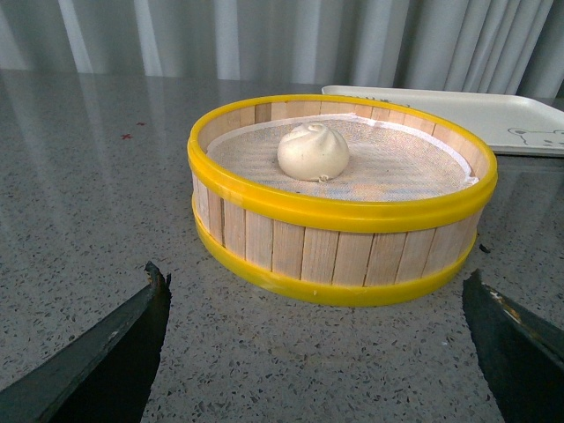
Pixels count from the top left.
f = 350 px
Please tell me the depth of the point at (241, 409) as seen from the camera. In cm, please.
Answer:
Approx. 15.1 cm
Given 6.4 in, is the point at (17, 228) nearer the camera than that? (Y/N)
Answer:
N
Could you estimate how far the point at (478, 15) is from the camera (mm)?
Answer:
Approx. 630 mm
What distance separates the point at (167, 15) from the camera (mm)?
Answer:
Approx. 659 mm
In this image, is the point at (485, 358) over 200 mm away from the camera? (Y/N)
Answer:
N
